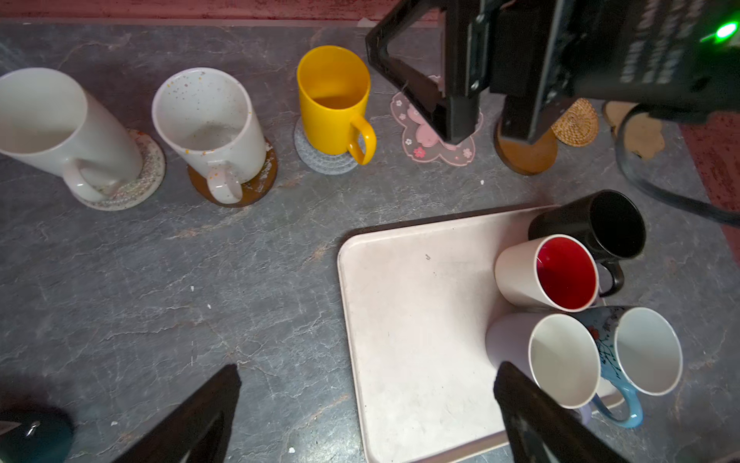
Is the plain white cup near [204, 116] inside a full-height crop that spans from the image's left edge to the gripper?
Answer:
Yes.
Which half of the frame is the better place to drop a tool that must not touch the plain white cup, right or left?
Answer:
Right.
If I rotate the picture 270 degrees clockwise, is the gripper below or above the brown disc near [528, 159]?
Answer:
Below.
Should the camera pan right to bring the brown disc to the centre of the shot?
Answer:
Yes.
